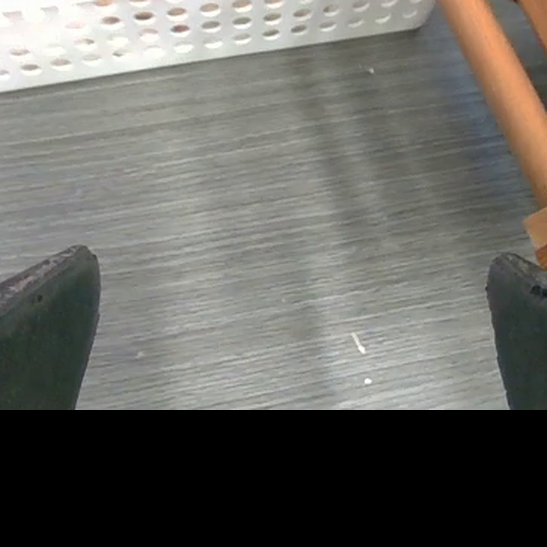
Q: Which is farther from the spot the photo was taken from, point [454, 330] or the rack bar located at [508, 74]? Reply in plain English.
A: I think point [454, 330].
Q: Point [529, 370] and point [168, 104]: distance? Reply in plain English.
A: Close to 25.6cm.
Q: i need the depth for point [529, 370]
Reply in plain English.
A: Roughly 12.1cm from the viewpoint.
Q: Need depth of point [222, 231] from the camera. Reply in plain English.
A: Roughly 32.2cm from the viewpoint.
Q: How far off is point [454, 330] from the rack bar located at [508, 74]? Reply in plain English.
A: Estimated: 17.0cm.
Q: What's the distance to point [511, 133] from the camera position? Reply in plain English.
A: It's 17.1cm away.
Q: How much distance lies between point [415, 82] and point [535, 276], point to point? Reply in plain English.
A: approx 24.2cm
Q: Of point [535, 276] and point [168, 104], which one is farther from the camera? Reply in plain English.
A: The farther one is point [168, 104].
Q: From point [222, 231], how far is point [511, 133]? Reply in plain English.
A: I'd say 17.7cm.
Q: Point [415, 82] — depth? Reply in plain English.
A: Depth: 34.9cm.
